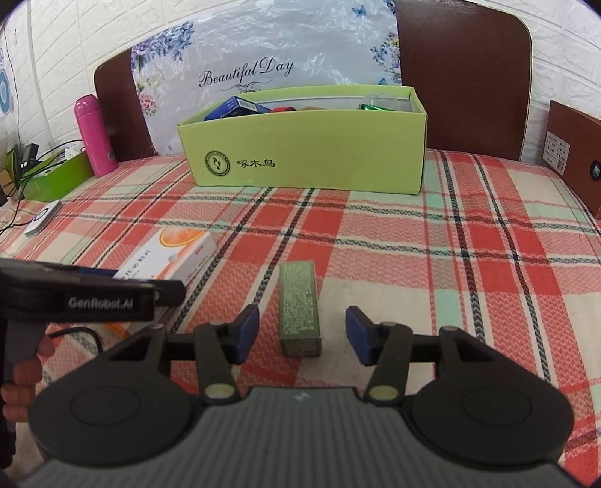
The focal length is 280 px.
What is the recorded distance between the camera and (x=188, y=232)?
0.23m

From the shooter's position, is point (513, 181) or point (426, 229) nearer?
point (426, 229)

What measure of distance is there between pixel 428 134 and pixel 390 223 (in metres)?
0.22

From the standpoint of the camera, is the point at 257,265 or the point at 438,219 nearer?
the point at 257,265

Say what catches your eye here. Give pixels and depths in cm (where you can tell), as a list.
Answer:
- white brick-pattern wall (59, 48)
- checked cloth (432, 263): 20.1 cm
- pink flask (96, 134): 45.9 cm
- plaid tablecloth (413, 240): 22.4 cm

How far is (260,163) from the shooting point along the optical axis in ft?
0.97

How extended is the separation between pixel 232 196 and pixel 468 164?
0.988 ft

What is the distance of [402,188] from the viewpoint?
0.877 ft

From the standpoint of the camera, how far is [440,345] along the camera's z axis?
0.08 metres

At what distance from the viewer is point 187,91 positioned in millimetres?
414

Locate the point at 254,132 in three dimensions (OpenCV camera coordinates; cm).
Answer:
(-4.9, -11.5, 27.2)

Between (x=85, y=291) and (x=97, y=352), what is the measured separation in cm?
9.2

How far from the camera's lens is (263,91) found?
38.5 centimetres

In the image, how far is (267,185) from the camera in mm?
314

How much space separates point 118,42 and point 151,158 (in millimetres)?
294

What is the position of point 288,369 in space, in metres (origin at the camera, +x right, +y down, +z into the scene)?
(-0.007, 0.073, 0.149)

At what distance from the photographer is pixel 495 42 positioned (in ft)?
0.79

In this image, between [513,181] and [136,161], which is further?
[136,161]
